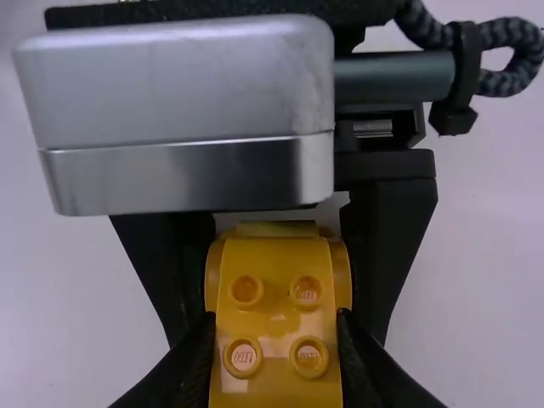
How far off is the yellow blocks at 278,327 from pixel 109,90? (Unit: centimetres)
6.4 cm.
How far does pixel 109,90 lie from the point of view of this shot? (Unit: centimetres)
5.7 cm.
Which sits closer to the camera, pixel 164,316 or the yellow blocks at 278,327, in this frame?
The yellow blocks at 278,327.
